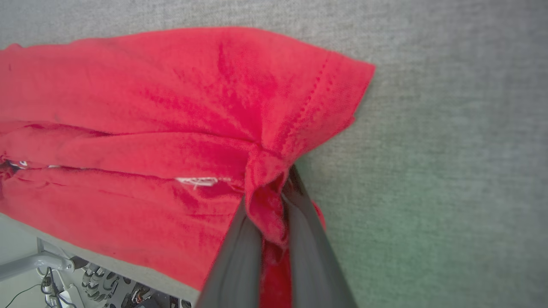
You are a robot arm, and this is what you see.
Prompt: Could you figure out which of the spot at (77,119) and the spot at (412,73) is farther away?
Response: spot at (77,119)

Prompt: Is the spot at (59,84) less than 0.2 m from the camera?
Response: yes

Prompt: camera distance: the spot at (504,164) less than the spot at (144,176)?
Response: yes

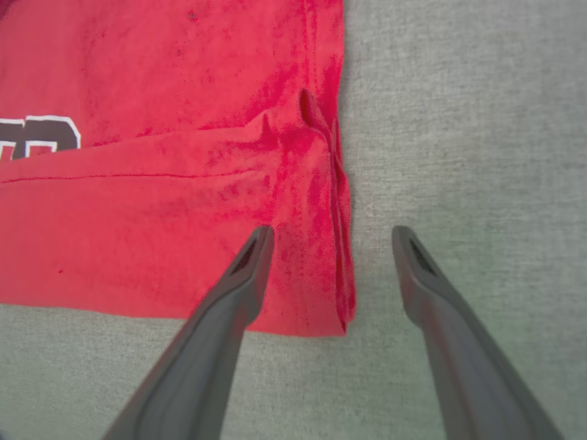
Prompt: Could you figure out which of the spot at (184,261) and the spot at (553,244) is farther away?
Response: spot at (184,261)

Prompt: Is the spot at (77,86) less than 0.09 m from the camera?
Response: no

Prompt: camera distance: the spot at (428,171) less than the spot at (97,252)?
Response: yes

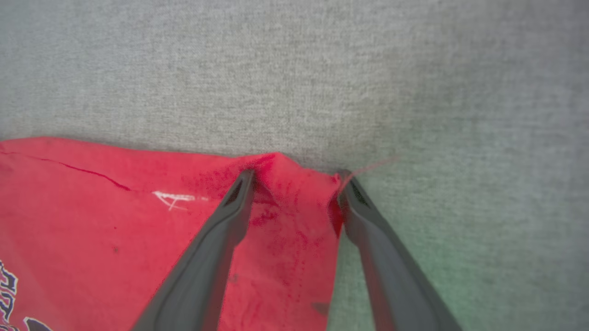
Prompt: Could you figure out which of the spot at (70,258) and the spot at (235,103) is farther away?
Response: spot at (70,258)

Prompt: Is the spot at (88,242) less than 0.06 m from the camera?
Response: no

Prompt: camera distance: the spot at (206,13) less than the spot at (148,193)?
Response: yes

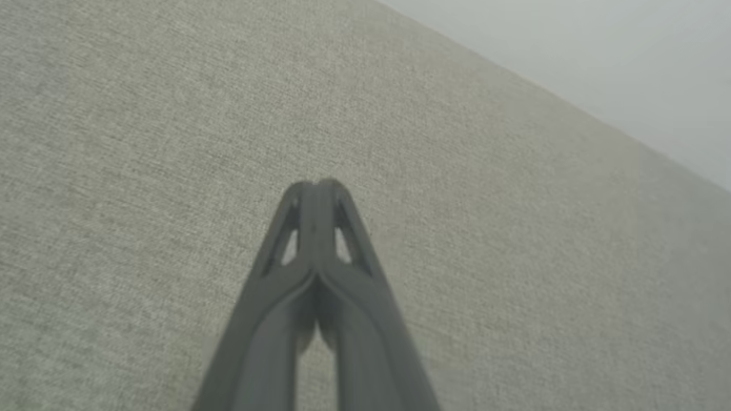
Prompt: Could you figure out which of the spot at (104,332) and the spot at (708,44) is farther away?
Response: spot at (708,44)

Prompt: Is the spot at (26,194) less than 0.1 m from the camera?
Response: no

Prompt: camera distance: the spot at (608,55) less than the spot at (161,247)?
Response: no

